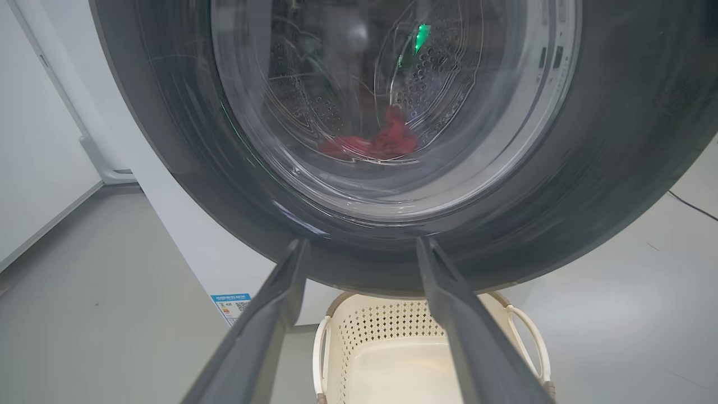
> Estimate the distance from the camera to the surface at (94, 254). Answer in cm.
52.1
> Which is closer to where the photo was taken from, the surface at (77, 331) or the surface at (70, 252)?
surface at (77, 331)
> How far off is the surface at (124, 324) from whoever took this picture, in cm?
43.7
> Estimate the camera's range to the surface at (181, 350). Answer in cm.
42.9
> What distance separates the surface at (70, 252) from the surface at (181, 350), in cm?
32.9
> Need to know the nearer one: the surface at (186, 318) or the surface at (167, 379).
surface at (167, 379)
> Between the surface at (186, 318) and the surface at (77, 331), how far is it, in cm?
16.1
